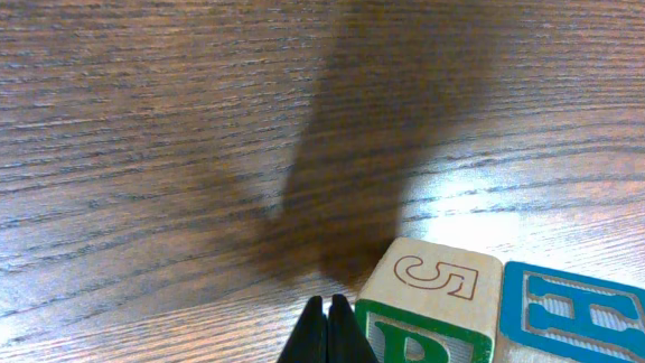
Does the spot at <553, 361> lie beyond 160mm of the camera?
No
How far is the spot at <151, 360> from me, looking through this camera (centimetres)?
Maybe 9.3cm.
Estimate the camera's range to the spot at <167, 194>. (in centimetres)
Roughly 8.1cm.
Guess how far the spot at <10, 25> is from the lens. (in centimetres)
The camera is 6.3cm from the spot at <10, 25>.
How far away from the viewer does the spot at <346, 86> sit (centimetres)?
8.7cm.
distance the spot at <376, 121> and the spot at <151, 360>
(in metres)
My estimate is 0.084m.
